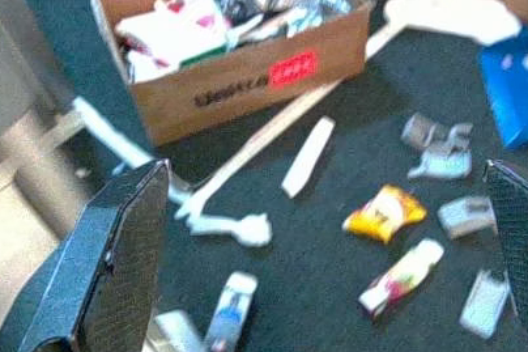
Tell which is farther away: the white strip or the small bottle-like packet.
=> The white strip
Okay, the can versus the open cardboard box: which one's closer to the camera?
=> The can
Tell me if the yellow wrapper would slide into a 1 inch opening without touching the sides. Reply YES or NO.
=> NO
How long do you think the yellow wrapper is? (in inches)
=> Approx. 4.1 inches
